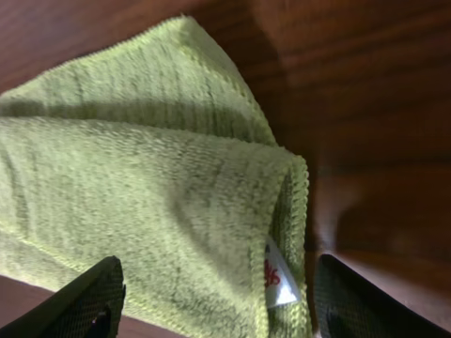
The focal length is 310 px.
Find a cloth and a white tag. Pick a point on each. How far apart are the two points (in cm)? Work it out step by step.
Cloth: at (119, 161), depth ≈ 12.2 cm
White tag: at (283, 294), depth ≈ 10.2 cm
Difference across the image ≈ 7.6 cm
Depth difference = 12.2 - 10.2 = 2.0 cm
Straight-line distance = sqrt(difference across the image^2 + depth difference^2) = sqrt(7.6^2 + 2.0^2) = 7.9 cm
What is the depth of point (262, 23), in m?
0.10
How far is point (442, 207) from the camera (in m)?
0.09
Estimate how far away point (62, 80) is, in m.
0.16
